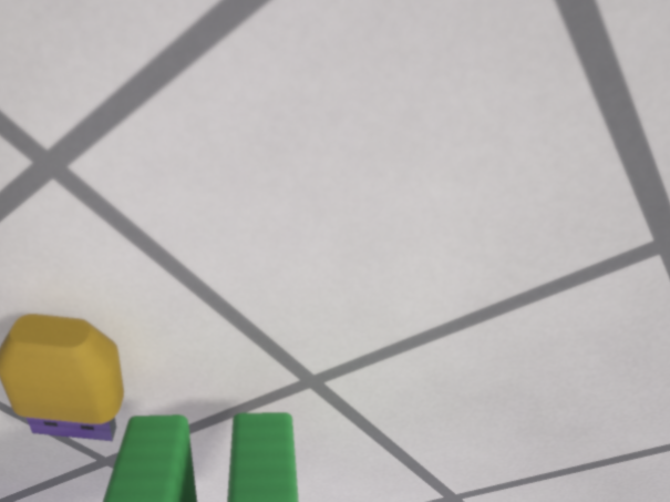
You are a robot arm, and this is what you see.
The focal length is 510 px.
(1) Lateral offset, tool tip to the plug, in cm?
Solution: left by 2.1 centimeters
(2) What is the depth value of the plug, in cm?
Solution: 7.4 centimeters
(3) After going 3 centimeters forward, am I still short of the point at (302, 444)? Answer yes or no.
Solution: no
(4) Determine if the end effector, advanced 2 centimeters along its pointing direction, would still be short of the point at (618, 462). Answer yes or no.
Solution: no
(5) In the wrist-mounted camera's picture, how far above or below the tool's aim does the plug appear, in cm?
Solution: up by 2.3 centimeters
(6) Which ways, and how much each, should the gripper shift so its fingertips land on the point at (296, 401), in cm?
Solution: right by 1.4 centimeters, up by 0.8 centimeters, forward by 0.7 centimeters
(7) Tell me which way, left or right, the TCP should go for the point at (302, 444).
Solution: right
